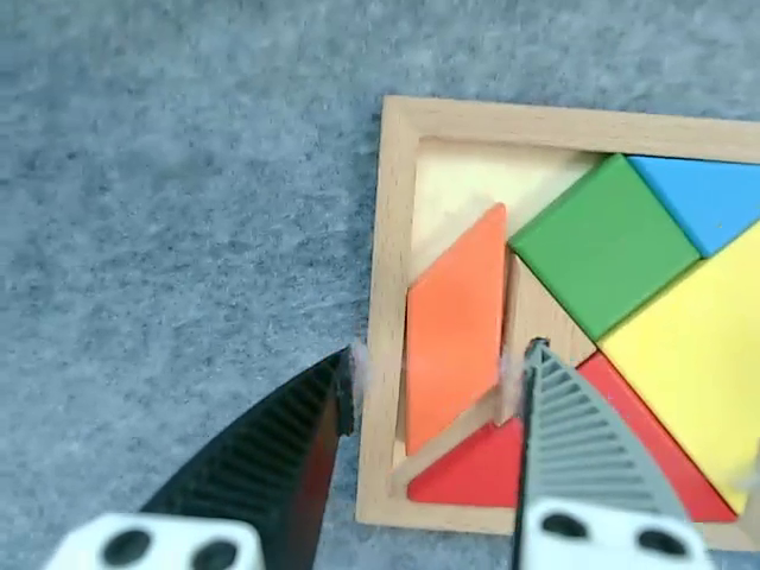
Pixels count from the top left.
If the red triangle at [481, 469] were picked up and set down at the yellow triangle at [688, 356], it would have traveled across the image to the right.
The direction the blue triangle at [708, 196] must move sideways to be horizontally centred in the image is left.
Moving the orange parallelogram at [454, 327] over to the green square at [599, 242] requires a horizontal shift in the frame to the right.
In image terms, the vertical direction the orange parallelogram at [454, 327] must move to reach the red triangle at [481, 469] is down.
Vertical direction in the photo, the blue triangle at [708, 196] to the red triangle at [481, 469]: down.
